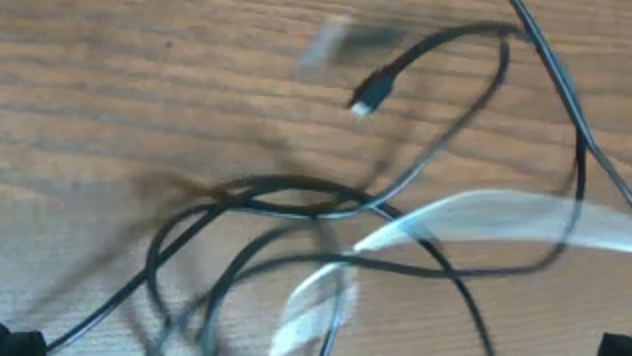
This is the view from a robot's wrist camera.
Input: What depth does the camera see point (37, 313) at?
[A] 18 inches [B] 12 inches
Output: B
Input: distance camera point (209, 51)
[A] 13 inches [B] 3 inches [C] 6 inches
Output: A
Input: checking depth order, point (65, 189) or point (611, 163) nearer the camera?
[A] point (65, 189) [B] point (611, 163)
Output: A
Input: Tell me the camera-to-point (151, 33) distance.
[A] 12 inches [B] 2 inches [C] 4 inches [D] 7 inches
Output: A
